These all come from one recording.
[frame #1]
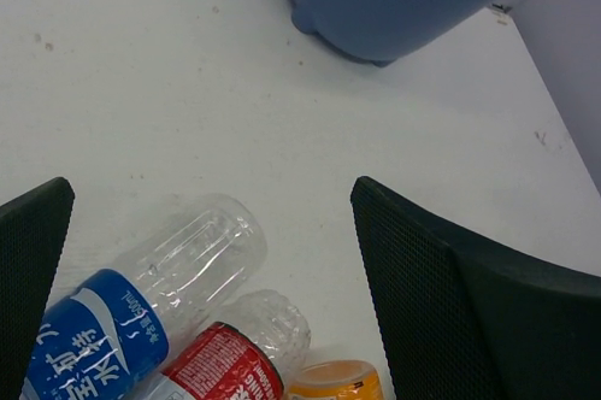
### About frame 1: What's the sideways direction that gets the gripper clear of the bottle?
right

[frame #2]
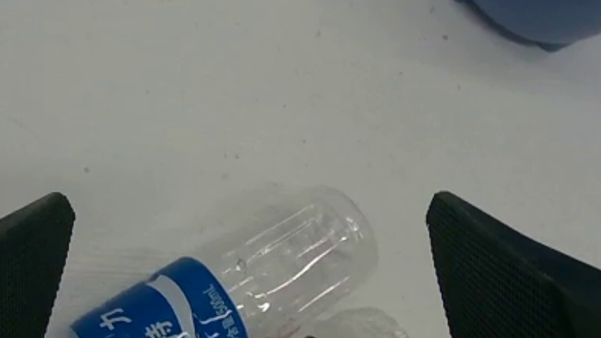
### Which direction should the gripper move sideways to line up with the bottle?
left

